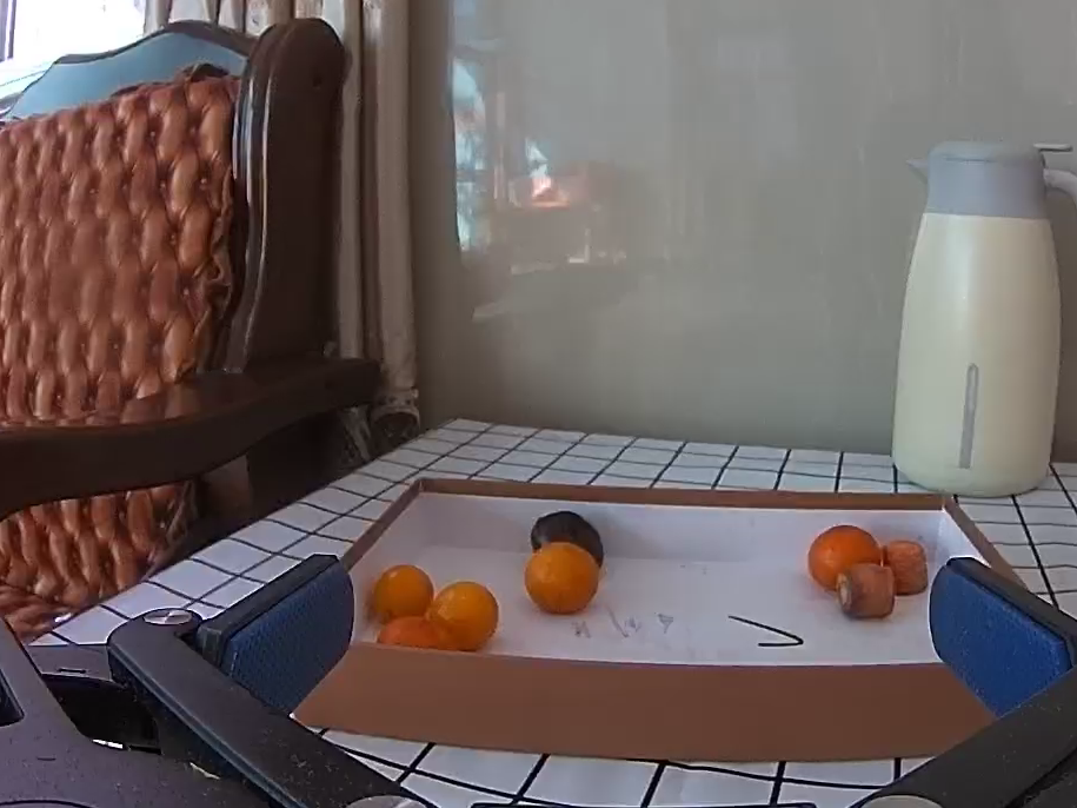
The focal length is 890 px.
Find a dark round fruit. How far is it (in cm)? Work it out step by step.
Pixel: (563, 524)
Endpoints: (533, 526), (602, 542)
Span in the image = √((602 − 533)² + (542 − 526)²) = 71 px
True span ≈ 4.1 cm
Distance from the camera = focal length × true span ÷ span in the image = 890 × 4.1 ÷ 71 = 51.4 cm
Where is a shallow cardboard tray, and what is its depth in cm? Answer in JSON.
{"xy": [700, 630], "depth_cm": 44.6}
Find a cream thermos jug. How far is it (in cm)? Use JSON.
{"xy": [982, 322], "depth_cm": 63.0}
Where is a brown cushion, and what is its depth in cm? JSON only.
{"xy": [99, 226], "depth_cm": 77.0}
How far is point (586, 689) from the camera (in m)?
0.326
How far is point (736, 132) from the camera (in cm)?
80.5
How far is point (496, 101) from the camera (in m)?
0.862
